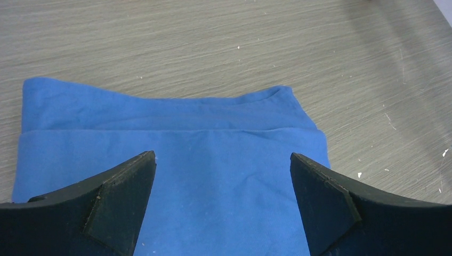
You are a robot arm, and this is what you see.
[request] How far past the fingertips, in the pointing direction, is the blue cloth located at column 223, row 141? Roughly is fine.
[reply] Roughly 0.09 m.
